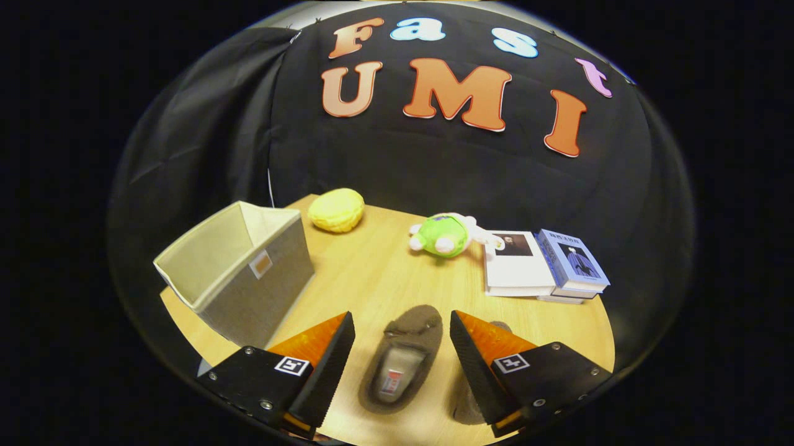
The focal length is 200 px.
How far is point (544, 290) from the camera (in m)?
0.354
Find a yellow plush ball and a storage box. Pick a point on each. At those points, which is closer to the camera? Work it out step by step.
Yellow plush ball: pixel (337, 206), depth ≈ 53.0 cm
Storage box: pixel (236, 268), depth ≈ 17.9 cm
Comparison: 17.9 < 53.0
Answer: storage box
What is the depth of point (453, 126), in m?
0.589
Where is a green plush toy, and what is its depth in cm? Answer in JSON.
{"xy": [448, 231], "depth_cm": 44.4}
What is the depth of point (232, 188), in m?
0.709
